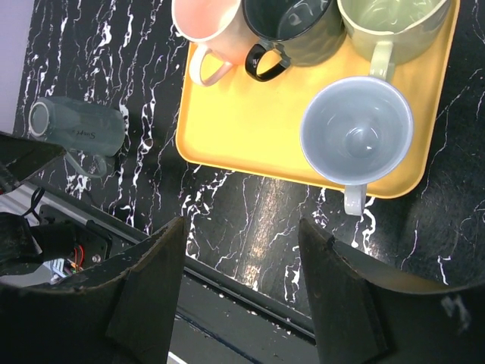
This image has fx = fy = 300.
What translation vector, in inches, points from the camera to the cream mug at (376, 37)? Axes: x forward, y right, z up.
(9.2, 4.1, 4.6)
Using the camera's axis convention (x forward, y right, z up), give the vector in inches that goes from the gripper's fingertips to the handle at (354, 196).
(3.7, 3.6, 0.4)
